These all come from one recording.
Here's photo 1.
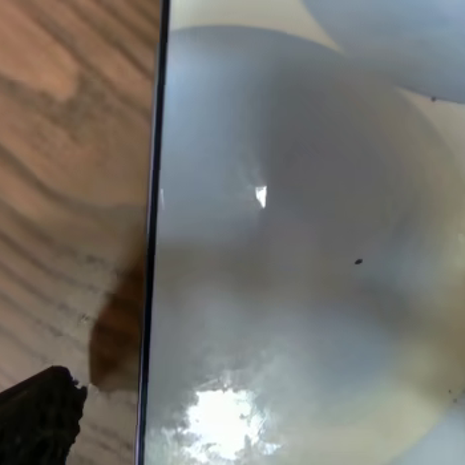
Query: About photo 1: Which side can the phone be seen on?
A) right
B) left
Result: A) right
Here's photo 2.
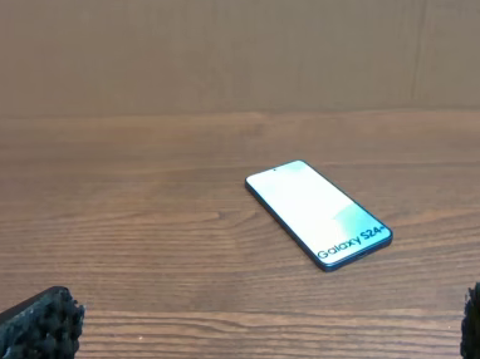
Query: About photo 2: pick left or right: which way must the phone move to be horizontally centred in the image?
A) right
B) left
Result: B) left
